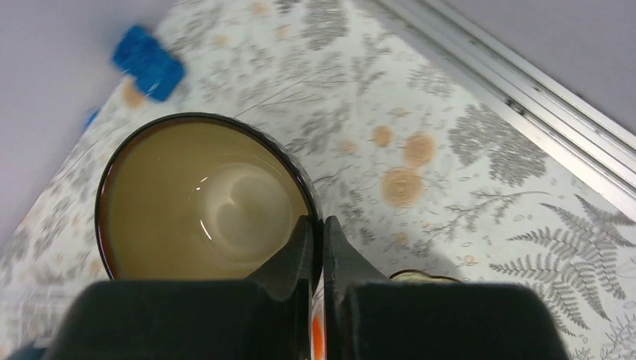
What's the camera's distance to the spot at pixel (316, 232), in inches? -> 5.0in
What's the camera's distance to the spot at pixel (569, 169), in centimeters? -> 28.9cm
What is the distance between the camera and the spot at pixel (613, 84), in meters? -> 0.272m
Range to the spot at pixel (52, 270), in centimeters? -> 44.9cm
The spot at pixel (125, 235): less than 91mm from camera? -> no
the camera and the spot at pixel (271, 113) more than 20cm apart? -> yes
